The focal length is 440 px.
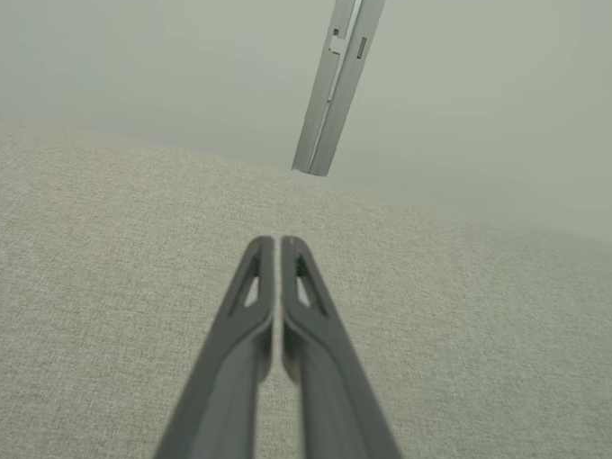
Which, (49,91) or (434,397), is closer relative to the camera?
(434,397)

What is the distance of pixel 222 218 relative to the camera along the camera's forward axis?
37.2cm

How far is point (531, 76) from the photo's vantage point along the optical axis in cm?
81.3

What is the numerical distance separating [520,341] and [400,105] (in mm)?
574

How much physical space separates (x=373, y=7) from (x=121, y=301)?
66.0 centimetres

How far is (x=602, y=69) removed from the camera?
2.689ft

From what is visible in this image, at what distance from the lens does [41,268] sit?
0.27m

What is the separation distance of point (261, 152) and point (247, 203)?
1.471 ft

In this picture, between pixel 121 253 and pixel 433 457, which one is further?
pixel 121 253

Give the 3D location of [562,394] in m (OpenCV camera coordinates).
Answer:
(0.170, 0.109, 0.303)

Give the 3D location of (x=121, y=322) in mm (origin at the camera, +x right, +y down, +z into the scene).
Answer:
(-109, 55, 251)

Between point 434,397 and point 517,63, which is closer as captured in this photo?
point 434,397

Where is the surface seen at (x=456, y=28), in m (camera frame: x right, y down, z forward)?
(0.255, -0.342, 0.760)

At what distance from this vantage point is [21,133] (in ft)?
1.43

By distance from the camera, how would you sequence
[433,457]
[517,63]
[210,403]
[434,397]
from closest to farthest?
[210,403]
[433,457]
[434,397]
[517,63]

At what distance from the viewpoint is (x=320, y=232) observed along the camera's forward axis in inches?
15.54

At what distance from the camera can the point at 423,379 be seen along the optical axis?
28.0 centimetres

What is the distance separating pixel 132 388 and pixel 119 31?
672 millimetres

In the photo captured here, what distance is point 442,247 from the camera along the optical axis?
0.43 meters

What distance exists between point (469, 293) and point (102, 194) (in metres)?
0.32

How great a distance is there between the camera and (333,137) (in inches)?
32.98

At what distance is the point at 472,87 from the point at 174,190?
24.98 inches

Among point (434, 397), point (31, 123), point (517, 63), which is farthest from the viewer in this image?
point (517, 63)
